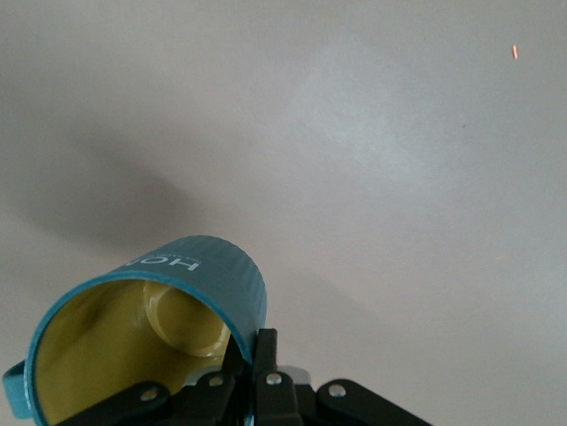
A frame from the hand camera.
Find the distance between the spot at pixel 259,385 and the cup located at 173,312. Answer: approx. 12.3 centimetres
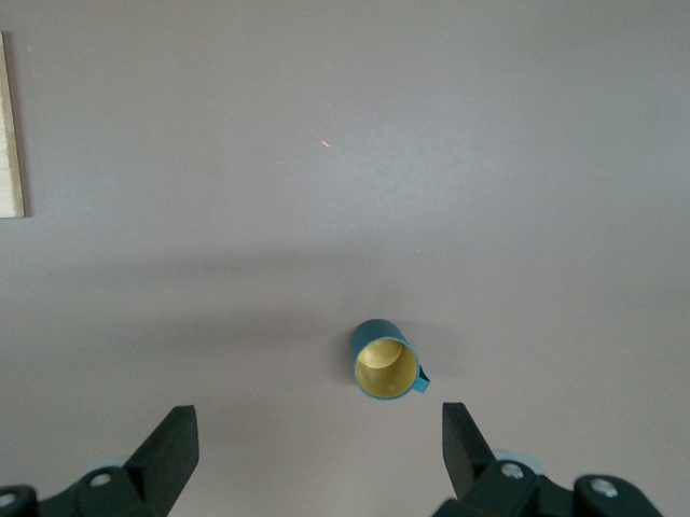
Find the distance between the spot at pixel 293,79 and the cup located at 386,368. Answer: approx. 41.9 centimetres
